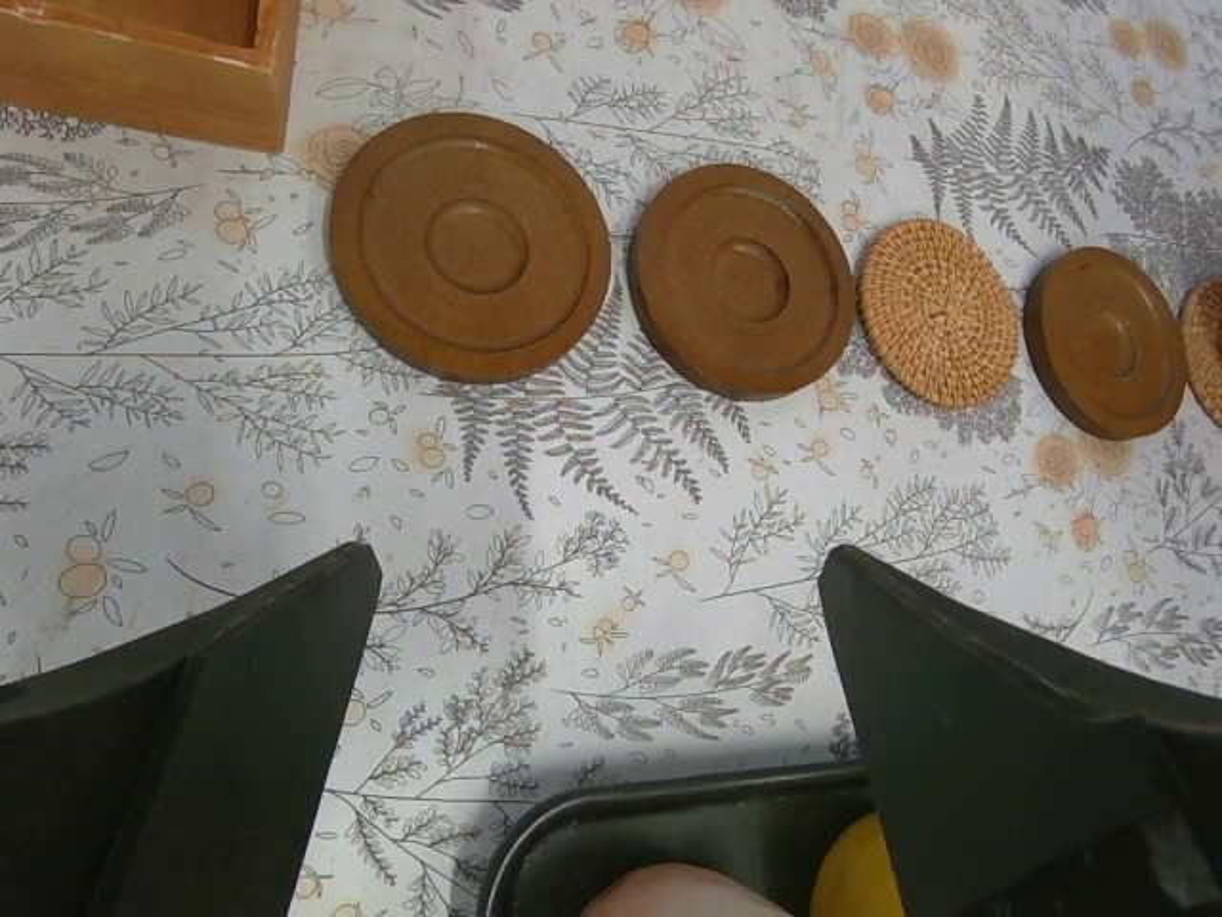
Q1. In this image, is the brown wooden coaster seen at x=468, y=237 narrower than 20 centimetres?
A1. yes

Q2. Give me the depth of the brown wooden coaster seen at x=468, y=237.
A2. approx. 29.1 centimetres

Q3. Straight-line distance, the brown wooden coaster seen at x=468, y=237 to the bare woven coaster seen at x=940, y=314?
A3. approx. 23.3 centimetres

